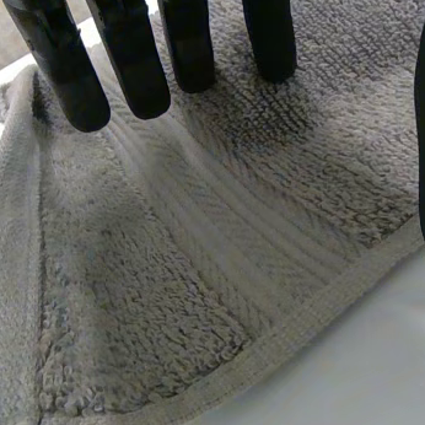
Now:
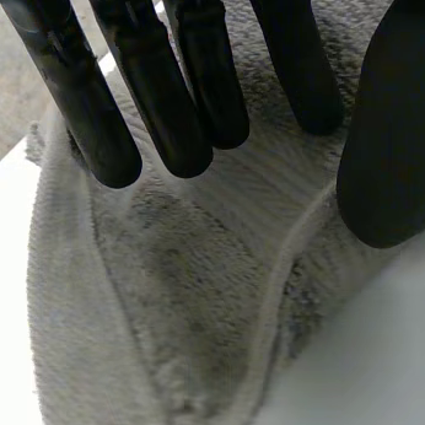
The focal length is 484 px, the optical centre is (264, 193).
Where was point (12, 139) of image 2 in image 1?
[3, 60]
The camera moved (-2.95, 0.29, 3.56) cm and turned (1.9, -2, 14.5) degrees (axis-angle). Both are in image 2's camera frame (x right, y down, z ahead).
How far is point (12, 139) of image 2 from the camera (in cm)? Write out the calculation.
Same point in image 1: (3, 60)
Lens distortion: small
With the camera's turn undone = (3, 60) rotated by (-1.9, 2, -14.5) degrees = (4, 145)
Disparity in x = 4 − 12 = -8 px, too small to triangulate
Depth by eye ≈ 59.7 cm
